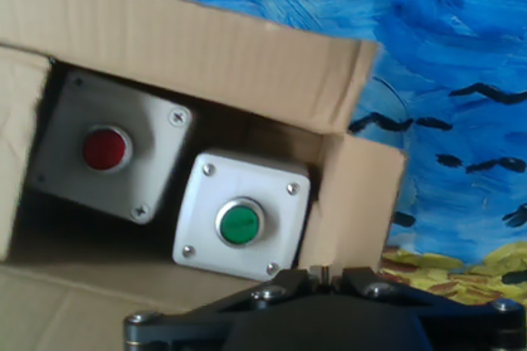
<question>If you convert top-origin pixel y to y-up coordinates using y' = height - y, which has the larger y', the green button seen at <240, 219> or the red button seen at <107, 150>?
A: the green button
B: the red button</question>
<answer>B</answer>
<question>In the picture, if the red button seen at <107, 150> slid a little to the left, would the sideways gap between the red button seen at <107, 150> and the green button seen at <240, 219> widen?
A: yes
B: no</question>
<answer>A</answer>
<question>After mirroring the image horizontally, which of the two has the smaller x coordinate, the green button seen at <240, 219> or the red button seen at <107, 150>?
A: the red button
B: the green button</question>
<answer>B</answer>
